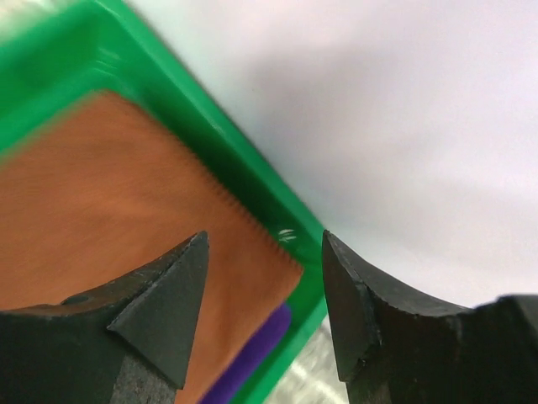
distance gripper fingertips→the cloth at (103,193)?
106 millimeters
The gripper tips — how far from the green tray at (92,45)?
168 millimeters
In which direction and by how much should the end effector translate sideways to align with the purple towel at (262,342)?
3 millimeters to the left
